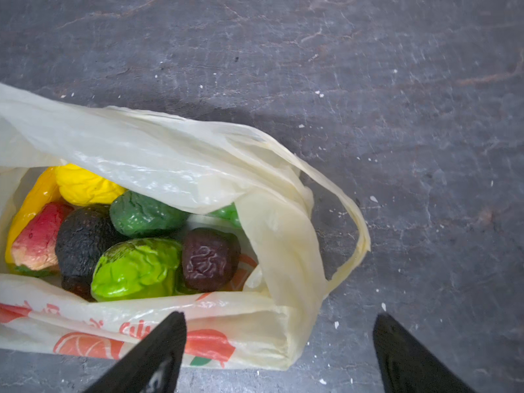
To place a caption next to the dark green fruit near (142, 217) inside the gap between the dark green fruit near (142, 217) and the gripper, should it sit to the right or left of the dark green fruit near (142, 217)?
A. left
B. right

B

Does the dark green fruit near (142, 217) come before or after the image centre in a left-to-right scan?
A. after
B. before

B

